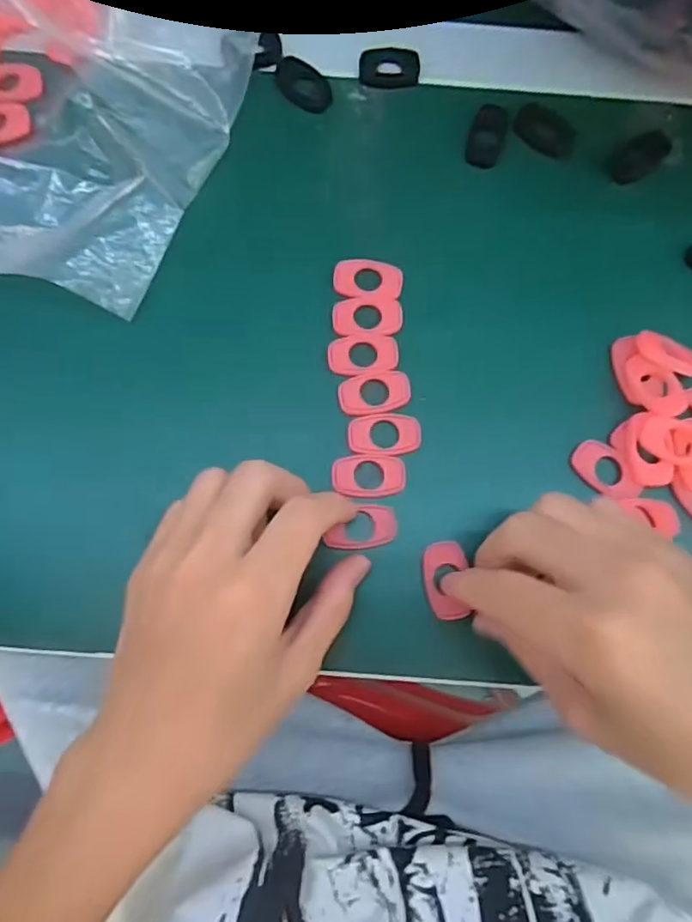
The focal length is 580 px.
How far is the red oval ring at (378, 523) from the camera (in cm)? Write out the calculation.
Edges: (325, 535), (396, 535)
Physical span ≈ 3.1 cm
Apparent span = 396 - 325 = 71 px
Distance from the camera = focal length * physical span / apparent span = 580 * 3.1 / 71 = 25.3 cm
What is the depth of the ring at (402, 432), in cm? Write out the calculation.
Edges: (347, 434), (421, 434)
Physical span ≈ 3.3 cm
Apparent span = 421 - 347 = 74 px
Distance from the camera = focal length * physical span / apparent span = 580 * 3.3 / 74 = 25.9 cm
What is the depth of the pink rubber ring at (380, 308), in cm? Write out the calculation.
Edges: (331, 317), (403, 316)
Physical span ≈ 3.3 cm
Apparent span = sqrt((403 - 331)^2 + (317 - 316)^2) = 72 px
Distance from the camera = focal length * physical span / apparent span = 580 * 3.3 / 72 = 26.6 cm
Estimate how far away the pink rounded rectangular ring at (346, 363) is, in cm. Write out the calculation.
Edges: (327, 358), (398, 350)
Physical span ≈ 3.3 cm
Apparent span = sqrt((398 - 327)^2 + (358 - 350)^2) = 71 px
Distance from the camera = focal length * physical span / apparent span = 580 * 3.3 / 71 = 27.0 cm
